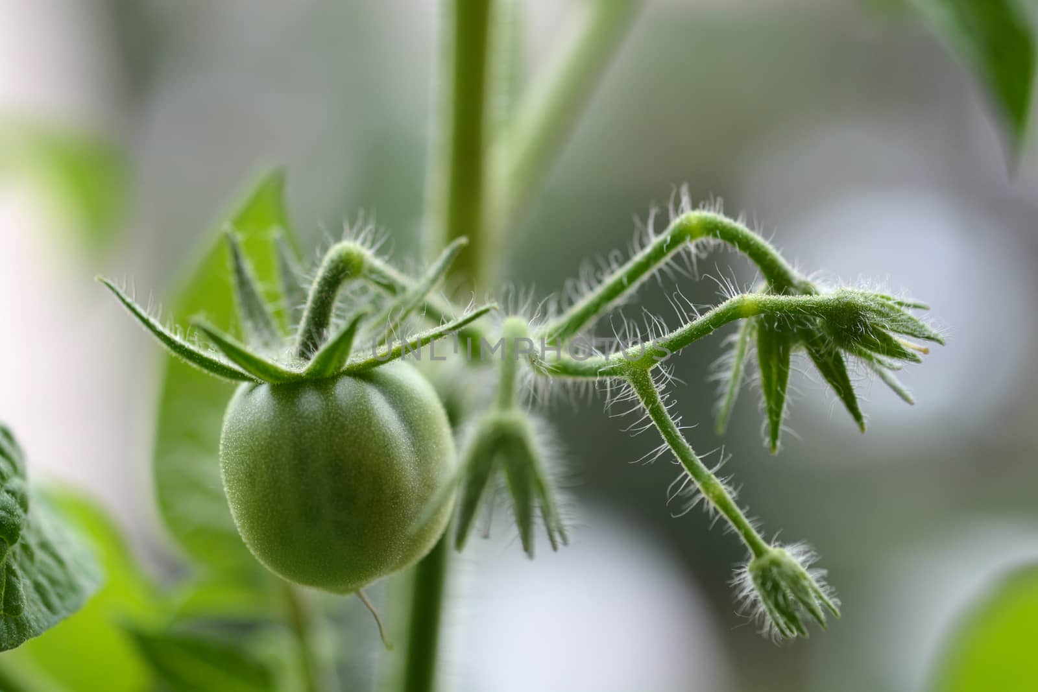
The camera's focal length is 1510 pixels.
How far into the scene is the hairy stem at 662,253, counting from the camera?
Looks like 0.124 meters.

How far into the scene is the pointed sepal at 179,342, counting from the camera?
Looks like 0.119 meters.

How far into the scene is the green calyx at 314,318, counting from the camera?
Looks like 0.125 meters.

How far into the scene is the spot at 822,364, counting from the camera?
Looks like 0.122 meters.

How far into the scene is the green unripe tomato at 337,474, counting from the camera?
Looks like 0.119 meters.

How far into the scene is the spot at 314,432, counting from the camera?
Looks like 0.119 meters.

